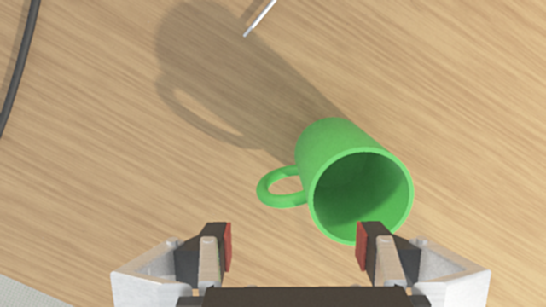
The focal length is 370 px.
Need depth of the surface at (x=120, y=72) from the camera.
32.2 cm.
What distance separates the surface at (x=150, y=40) from the camera?
31.6 cm.
Please report the distance between the lens and the mug at (x=344, y=180).
35.2 cm.
